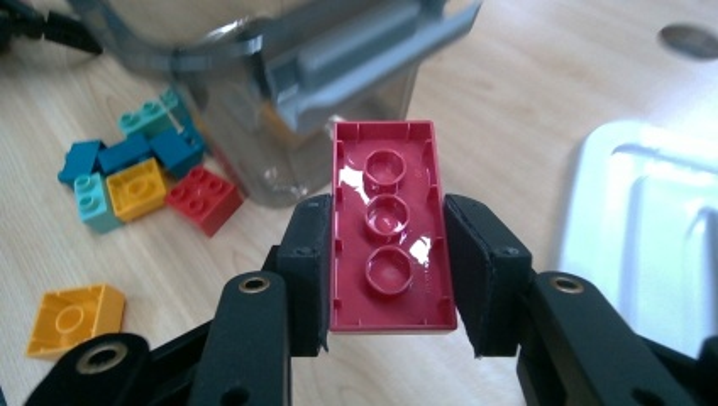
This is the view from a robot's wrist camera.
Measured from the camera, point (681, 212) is 0.214 m away.
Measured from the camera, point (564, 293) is 0.065 m away.
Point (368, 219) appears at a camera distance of 0.100 m.
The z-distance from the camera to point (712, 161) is 0.231 m.
